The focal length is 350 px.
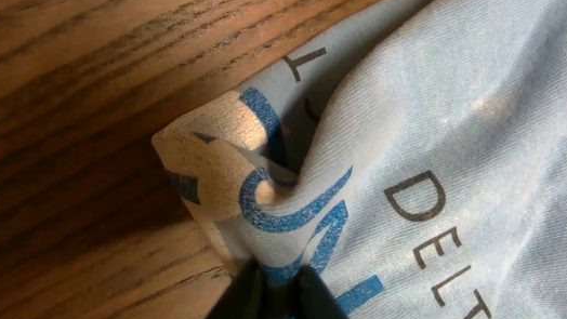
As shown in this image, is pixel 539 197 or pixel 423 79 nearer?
pixel 423 79

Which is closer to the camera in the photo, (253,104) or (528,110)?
(253,104)

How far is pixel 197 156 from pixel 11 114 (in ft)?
0.169

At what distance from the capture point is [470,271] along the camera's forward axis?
0.455 feet

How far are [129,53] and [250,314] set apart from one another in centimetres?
7.7

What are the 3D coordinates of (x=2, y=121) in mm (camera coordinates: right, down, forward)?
(-75, -10, 93)

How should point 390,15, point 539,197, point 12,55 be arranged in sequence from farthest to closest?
point 539,197 → point 390,15 → point 12,55

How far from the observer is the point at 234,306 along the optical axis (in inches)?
2.69

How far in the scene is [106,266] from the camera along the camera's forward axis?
0.108 meters

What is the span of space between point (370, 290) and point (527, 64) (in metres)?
0.102

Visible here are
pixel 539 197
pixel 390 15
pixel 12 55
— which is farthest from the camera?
pixel 539 197

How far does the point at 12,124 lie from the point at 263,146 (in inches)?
2.69

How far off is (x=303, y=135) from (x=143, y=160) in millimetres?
49

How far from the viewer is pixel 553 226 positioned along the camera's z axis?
14.8 cm

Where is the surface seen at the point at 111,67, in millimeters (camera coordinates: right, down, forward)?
(-48, -26, 98)

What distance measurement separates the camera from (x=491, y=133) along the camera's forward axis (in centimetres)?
12.9

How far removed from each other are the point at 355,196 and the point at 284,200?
1.35 inches

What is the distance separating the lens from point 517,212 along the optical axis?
141 mm

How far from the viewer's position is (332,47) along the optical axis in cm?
11.2

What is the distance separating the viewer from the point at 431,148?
125 mm

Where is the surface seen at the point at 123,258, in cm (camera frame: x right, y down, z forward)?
(-5.0, 3.1, 10.9)

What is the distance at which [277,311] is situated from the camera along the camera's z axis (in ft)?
0.275

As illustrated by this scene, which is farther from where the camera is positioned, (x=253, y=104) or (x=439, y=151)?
(x=439, y=151)
